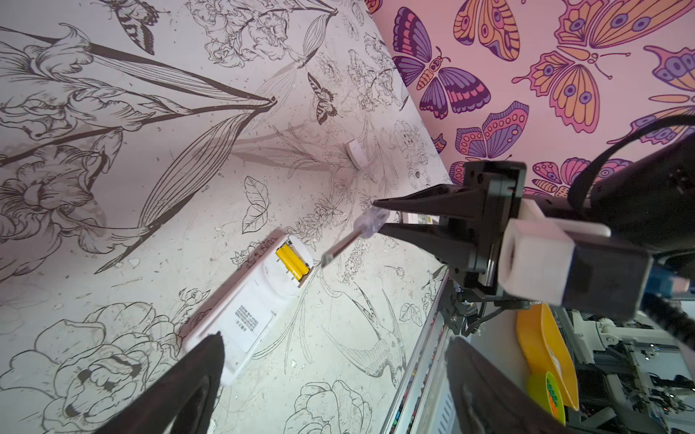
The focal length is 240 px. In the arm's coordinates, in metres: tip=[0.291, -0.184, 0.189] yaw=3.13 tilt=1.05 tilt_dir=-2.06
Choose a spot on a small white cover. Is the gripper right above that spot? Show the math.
Small white cover: at (357, 152)
Where the gripper would land: (206, 339)
Gap right in the image ~ 0.198 m
Gap up in the image ~ 0.278 m
Image right, in the arm's axes = (cos(yaw), sin(yaw)) = (cos(3.13), sin(3.13)) = (-1.000, 0.012)
Image up, in the arm's axes = (-sin(yaw), cos(yaw)) = (-0.012, -1.000)
Move = gap right * image right + gap up * image up = 0.198 * (-1.000, 0.012) + 0.278 * (-0.012, -1.000) = (-0.201, -0.276) m
New position = tip + move = (0.291, -0.184) + (-0.201, -0.276) = (0.090, -0.460) m
Distance to move = sqrt((-0.201)**2 + (-0.276)**2) = 0.341 m
Lined up (within 0.02 m)? 0.341 >= 0.02, so no
